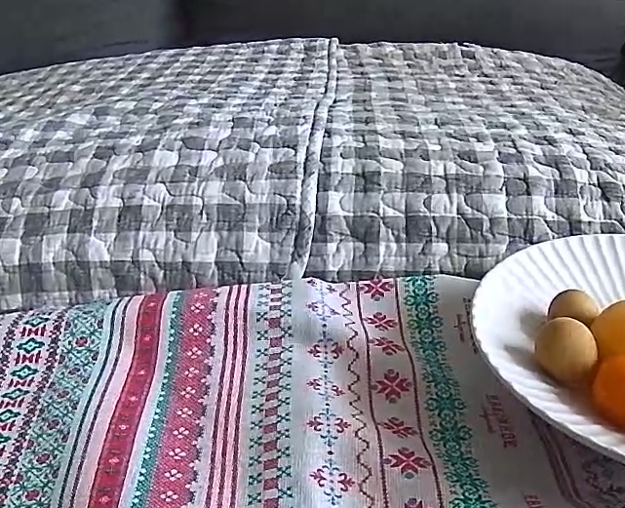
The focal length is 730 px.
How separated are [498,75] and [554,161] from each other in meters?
0.305

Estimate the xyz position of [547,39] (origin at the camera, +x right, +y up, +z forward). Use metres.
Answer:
(0.271, 0.274, 0.836)

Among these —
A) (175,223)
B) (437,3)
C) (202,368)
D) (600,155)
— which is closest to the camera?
(202,368)

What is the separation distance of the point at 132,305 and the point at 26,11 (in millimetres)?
653

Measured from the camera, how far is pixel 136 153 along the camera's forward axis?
1.508 ft

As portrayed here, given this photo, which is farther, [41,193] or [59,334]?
[41,193]

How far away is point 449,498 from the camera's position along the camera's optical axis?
0.261 meters

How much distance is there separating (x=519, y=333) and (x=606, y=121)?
1.118 ft

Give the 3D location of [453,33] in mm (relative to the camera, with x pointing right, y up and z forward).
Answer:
(158, 271, 841)

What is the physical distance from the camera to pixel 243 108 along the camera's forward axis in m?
0.535

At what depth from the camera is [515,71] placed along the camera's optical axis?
2.468 feet

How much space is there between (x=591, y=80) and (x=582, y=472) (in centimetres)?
60.6

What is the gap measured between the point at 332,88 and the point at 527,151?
221mm

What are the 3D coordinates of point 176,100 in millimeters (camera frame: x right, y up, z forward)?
(-112, 129, 585)

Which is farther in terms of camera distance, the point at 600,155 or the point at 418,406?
the point at 600,155

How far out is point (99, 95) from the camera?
668 mm

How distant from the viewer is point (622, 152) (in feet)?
1.584

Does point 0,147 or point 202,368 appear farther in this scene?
point 0,147

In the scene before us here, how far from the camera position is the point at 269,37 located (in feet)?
2.872

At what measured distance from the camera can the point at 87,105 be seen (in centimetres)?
62.7

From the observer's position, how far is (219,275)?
413mm

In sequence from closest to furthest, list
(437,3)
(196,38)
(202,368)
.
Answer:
(202,368) < (437,3) < (196,38)

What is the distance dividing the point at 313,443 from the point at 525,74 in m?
0.576
